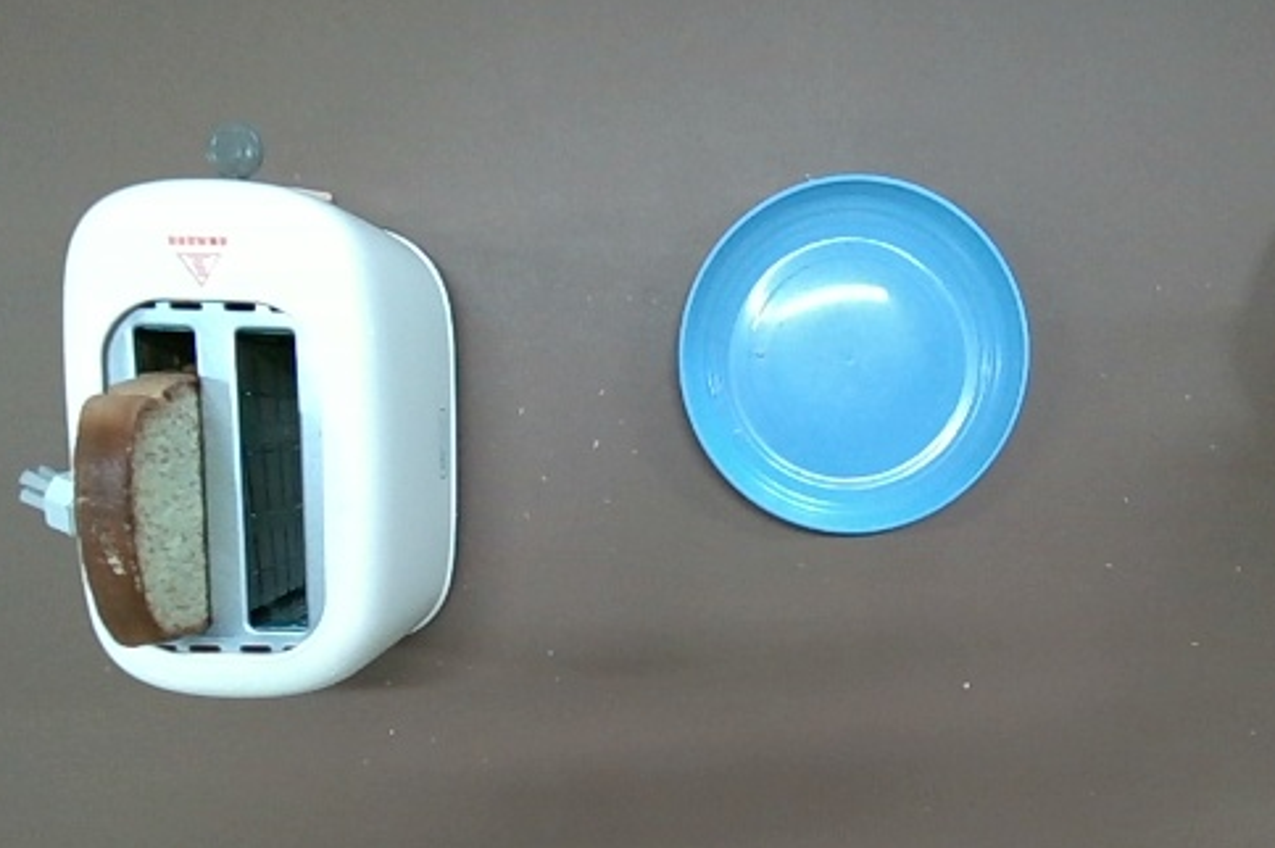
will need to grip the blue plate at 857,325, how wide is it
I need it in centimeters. The blue plate at 857,325: about 19.8cm.
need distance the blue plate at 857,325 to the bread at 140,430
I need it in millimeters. Straight line: 373mm.
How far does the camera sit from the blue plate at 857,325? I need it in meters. It's 0.590m away.
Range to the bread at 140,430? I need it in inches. Roughly 14.9in.
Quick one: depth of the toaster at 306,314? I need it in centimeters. Somewhere near 42.3cm.
